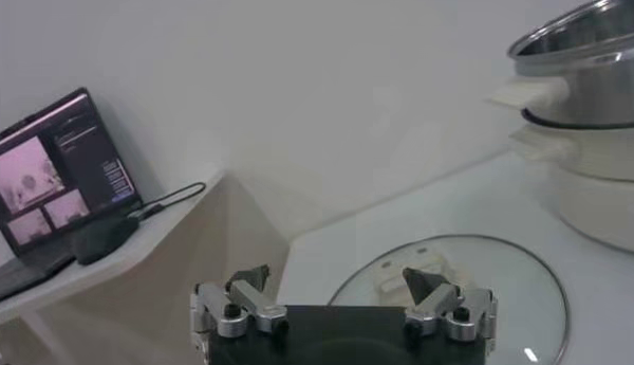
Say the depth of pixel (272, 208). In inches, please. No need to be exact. 29 in.
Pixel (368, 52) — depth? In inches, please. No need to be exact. 24 in.
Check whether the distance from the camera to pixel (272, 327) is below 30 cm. Yes.
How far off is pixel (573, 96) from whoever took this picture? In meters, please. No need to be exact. 0.30 m.
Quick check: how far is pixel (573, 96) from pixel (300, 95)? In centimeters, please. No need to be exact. 44 cm.
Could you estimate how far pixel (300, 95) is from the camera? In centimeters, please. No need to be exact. 65 cm.
